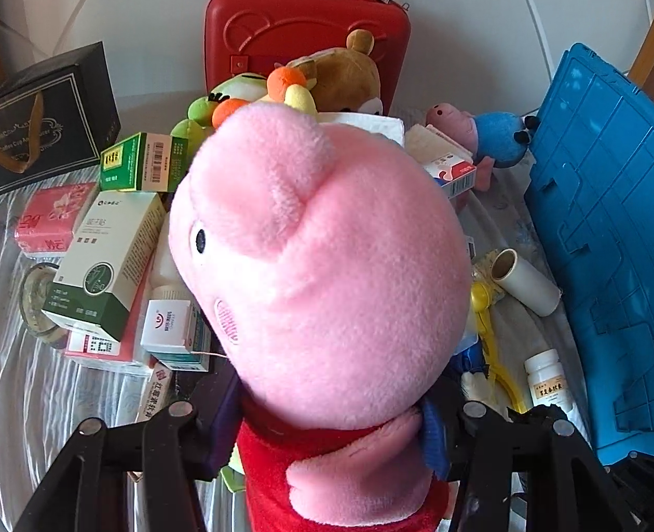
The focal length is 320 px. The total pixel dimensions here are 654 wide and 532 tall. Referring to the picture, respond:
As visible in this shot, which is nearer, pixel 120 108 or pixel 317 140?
pixel 317 140

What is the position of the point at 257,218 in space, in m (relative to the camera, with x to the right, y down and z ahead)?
(-0.016, -0.011, 0.072)

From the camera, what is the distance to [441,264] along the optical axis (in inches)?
3.20

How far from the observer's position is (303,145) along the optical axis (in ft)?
0.233

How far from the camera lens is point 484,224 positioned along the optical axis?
426 mm

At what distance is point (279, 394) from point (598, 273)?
396 millimetres

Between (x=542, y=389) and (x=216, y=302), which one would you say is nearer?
(x=216, y=302)

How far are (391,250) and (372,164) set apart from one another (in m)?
0.023

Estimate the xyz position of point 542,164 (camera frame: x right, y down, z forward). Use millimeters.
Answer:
(329, -155, 393)

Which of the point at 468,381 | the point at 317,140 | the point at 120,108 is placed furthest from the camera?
the point at 120,108

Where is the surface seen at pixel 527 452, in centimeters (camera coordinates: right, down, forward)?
(5.4, 5.0, 6.3)

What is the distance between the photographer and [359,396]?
8.0 centimetres

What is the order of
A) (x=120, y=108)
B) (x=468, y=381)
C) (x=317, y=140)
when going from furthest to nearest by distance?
(x=120, y=108) → (x=468, y=381) → (x=317, y=140)

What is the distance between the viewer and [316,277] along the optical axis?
0.245 ft

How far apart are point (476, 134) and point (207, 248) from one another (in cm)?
48.7

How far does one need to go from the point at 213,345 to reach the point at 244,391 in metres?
0.177

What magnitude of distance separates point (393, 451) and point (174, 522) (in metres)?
0.068

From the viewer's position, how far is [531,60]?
0.498 metres

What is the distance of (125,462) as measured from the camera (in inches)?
2.41

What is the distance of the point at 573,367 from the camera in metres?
0.329

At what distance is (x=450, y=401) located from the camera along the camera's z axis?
0.288 feet

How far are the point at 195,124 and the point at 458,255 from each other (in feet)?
1.050
